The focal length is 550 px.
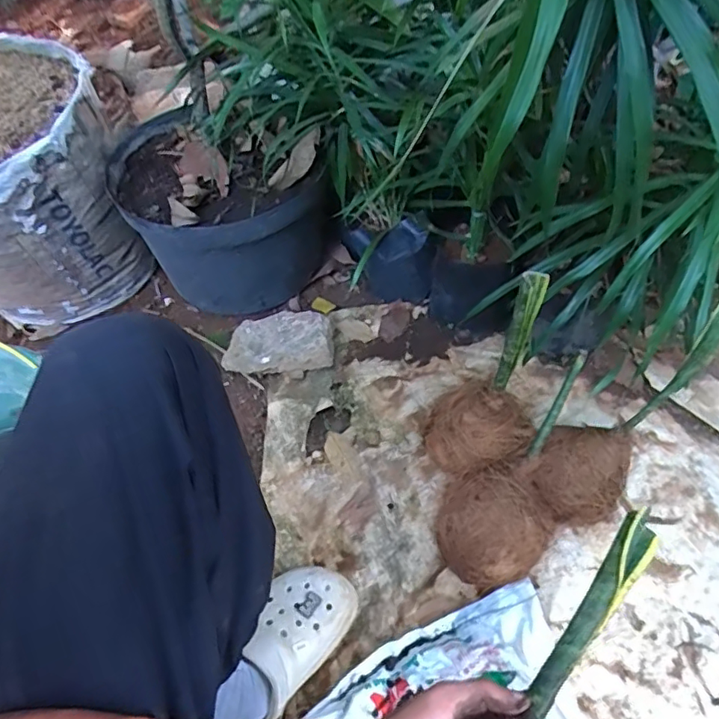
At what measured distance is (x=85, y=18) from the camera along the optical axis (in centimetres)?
120.8

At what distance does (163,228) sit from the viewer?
29.82 inches

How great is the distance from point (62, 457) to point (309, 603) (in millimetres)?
366

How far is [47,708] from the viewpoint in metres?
0.33

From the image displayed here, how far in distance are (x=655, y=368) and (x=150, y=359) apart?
0.71m

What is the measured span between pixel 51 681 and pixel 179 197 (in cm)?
66.2

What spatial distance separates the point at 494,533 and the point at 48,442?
447mm

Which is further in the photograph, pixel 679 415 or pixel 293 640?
pixel 679 415

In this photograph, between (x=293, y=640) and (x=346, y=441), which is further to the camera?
(x=346, y=441)

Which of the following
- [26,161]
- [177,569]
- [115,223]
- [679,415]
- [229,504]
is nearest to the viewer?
[177,569]

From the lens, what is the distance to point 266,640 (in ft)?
1.88

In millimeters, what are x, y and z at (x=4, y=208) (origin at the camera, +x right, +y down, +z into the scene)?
(-449, -191, 700)

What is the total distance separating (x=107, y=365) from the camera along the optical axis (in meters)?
0.33

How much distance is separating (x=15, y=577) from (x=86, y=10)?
4.191ft

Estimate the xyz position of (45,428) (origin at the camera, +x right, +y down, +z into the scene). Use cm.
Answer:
(-19.0, 4.2, 33.4)

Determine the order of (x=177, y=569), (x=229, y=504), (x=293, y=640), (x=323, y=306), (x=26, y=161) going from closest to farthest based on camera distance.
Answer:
1. (x=177, y=569)
2. (x=229, y=504)
3. (x=293, y=640)
4. (x=26, y=161)
5. (x=323, y=306)

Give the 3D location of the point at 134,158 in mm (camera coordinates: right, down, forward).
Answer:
(-355, -317, 876)

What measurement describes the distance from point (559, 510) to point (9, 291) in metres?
0.82

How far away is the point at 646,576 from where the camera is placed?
64.3 cm

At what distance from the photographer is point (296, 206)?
2.618 ft

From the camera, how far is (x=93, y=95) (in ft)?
2.50

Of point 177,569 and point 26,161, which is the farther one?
point 26,161

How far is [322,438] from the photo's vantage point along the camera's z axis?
0.77 metres
